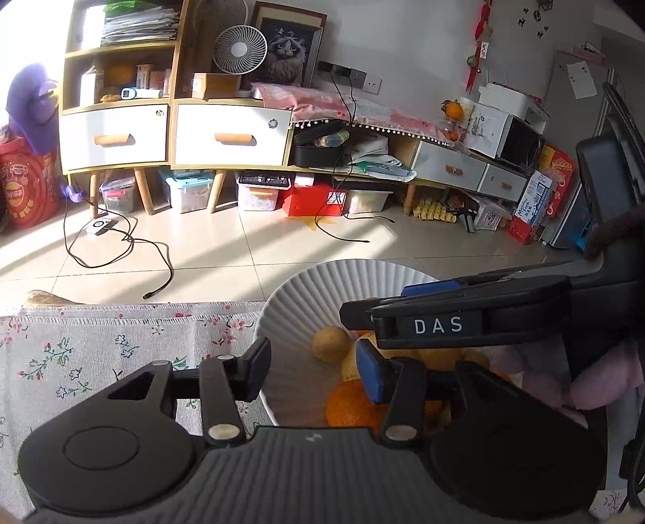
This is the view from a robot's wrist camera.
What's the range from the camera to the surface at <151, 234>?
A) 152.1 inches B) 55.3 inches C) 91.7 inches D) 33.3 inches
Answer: D
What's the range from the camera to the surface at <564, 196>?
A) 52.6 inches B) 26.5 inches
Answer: A
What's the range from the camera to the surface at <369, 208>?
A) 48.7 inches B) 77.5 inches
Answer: A
